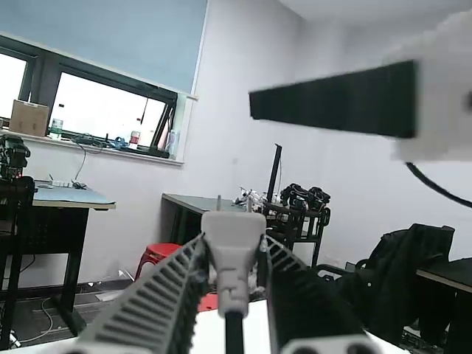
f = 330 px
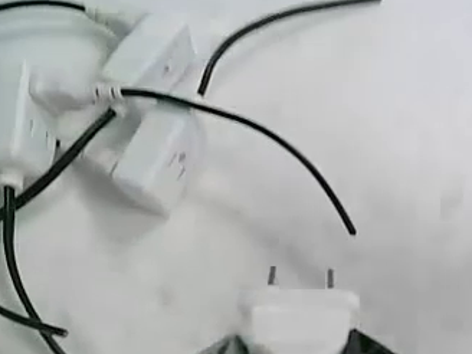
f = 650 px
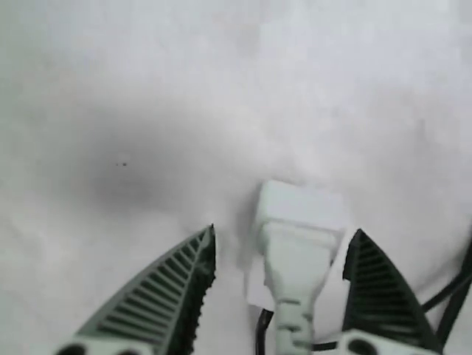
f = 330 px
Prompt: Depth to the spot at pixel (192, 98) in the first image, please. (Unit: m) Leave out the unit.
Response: 2.32

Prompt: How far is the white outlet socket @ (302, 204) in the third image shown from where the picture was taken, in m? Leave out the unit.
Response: 0.12

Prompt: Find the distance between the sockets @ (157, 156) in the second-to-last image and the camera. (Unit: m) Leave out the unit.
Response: 0.28

